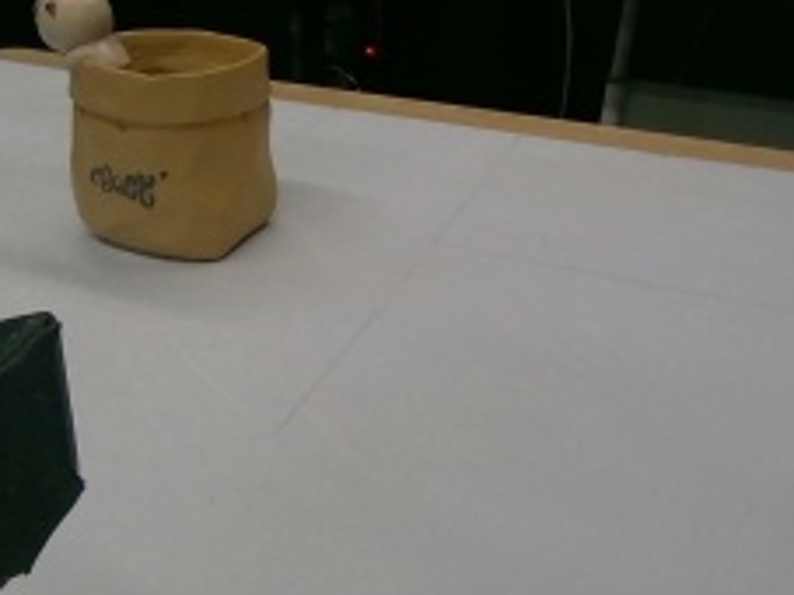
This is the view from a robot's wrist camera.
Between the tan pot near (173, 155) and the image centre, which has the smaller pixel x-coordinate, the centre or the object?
The object.
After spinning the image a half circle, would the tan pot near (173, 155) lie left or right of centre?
Right.
